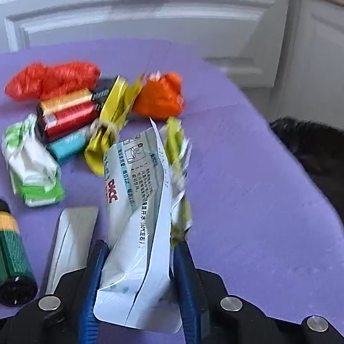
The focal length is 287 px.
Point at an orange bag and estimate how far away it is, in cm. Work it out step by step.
Pixel: (160, 95)
Opposite edges: (140, 90), (184, 101)
Size in pixels = √((184 − 140)² + (101 − 90)²) = 45 px
Physical size ≈ 3.9 cm
Depth = focal length × physical size / size in pixels = 287 × 3.9 / 45 = 24.9 cm
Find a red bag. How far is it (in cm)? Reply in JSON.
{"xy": [47, 81], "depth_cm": 26.6}
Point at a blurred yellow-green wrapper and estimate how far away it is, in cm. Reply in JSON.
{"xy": [181, 163], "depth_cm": 18.6}
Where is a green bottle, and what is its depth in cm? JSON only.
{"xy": [4, 246], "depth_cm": 13.4}
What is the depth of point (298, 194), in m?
0.178
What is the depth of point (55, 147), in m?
0.203
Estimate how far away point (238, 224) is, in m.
0.165
